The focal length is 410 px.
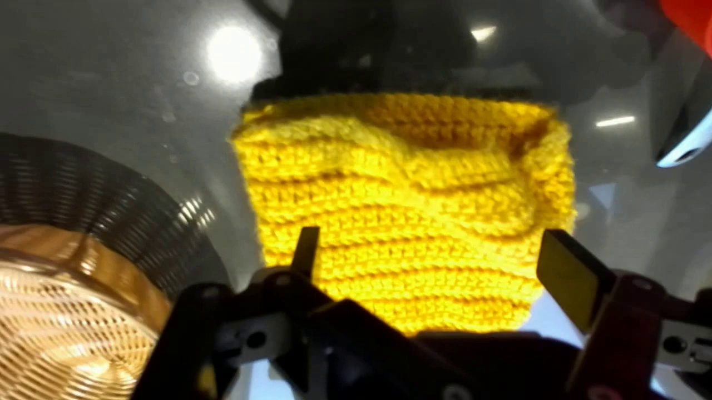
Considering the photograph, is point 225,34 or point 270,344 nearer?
point 270,344

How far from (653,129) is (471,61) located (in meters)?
0.111

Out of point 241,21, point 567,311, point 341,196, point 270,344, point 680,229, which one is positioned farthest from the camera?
point 680,229

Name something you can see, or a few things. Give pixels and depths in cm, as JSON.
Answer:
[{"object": "red measuring cup", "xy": [693, 20], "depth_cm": 15.1}, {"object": "oval wicker basket", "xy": [112, 277], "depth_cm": 18.8}, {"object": "yellow cloth", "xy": [389, 217], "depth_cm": 20.1}]

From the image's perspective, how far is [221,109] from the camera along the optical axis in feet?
0.608

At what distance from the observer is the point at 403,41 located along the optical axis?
0.174 metres

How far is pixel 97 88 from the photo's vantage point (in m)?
0.174

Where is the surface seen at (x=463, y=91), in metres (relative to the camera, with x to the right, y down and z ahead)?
(0.050, -0.051, 0.192)

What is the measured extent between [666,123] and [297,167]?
191 mm

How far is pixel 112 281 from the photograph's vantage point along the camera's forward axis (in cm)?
18.4

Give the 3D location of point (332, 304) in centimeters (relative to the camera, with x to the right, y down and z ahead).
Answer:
(-0.6, 2.5, 9.7)

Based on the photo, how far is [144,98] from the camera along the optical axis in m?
0.179

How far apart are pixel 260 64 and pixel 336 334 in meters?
0.129

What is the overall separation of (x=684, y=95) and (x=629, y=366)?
18.7 cm

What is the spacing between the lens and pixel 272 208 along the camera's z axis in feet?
0.614

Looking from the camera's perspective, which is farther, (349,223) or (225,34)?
(349,223)

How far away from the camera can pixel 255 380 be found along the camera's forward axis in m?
0.326

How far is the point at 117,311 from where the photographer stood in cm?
17.7
